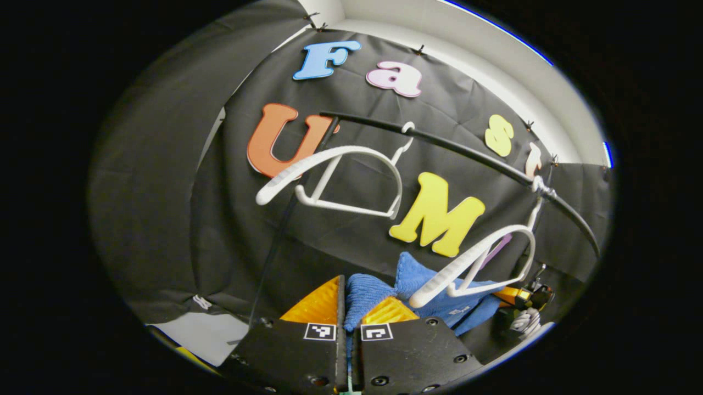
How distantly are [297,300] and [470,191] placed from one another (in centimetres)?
88.6

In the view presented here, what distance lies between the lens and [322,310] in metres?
0.083

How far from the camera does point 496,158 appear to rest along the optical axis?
0.541 metres

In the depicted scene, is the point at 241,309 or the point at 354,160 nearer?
the point at 354,160

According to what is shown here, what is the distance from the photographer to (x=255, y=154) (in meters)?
0.531

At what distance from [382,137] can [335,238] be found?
415 mm

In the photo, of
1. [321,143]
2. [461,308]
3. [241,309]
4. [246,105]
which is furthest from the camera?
[241,309]

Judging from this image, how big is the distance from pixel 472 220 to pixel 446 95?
0.581 m

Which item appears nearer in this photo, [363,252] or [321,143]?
[321,143]

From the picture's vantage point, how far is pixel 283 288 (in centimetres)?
62.7

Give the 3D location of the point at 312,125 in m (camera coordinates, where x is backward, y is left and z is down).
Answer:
(-0.523, 0.126, -0.287)

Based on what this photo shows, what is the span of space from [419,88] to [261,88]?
0.608 m

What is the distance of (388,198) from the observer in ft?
1.834

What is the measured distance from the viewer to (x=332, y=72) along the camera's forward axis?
1.579 feet

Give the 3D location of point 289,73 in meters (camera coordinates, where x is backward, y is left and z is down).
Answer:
(-0.474, 0.238, -0.562)

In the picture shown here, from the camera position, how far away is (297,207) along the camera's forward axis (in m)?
0.559

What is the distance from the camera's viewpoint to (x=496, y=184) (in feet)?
1.853
